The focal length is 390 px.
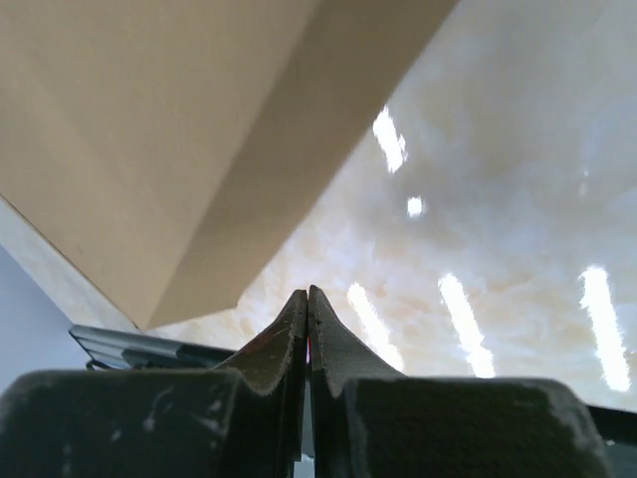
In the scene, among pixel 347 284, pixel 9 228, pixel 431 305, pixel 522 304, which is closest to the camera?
pixel 522 304

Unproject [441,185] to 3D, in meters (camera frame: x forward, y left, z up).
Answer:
(0.142, -0.045, 0.021)

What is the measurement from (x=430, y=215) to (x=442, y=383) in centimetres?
12.5

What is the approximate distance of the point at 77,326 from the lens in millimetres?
641

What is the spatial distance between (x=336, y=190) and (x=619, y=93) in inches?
3.96

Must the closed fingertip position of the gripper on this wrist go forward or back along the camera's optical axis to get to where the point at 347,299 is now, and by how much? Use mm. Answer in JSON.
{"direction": "forward", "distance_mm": 62}

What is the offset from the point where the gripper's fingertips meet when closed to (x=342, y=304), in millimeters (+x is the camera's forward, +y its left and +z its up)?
(66, -17, -14)

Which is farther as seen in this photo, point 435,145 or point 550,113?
point 435,145

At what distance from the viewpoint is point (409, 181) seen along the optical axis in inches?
5.83

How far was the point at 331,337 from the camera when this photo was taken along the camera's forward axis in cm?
9.5

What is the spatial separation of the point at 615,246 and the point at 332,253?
114 millimetres

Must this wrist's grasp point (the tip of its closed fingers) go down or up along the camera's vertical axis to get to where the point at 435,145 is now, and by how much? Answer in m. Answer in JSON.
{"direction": "up", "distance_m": 0.053}

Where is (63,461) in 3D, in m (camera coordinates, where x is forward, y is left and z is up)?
(0.029, 0.019, -0.017)

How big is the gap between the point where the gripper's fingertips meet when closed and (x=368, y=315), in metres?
0.07

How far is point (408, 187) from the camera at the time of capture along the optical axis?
5.90 inches

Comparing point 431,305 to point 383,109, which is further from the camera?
point 431,305

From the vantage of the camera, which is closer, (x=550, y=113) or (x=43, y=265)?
(x=550, y=113)

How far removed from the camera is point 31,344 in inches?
24.32

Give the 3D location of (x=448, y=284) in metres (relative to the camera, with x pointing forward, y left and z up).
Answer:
(0.168, -0.056, -0.018)

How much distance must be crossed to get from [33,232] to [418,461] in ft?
1.76

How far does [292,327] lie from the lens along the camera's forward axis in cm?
10.2

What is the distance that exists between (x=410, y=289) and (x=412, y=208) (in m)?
0.04

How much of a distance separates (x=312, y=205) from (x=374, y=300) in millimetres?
59

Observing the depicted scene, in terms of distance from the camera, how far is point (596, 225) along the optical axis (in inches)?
4.80

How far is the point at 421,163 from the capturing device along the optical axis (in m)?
0.14

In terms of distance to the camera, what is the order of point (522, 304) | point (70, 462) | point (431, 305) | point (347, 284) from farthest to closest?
1. point (347, 284)
2. point (431, 305)
3. point (522, 304)
4. point (70, 462)

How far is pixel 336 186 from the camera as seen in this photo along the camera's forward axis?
16.9 centimetres
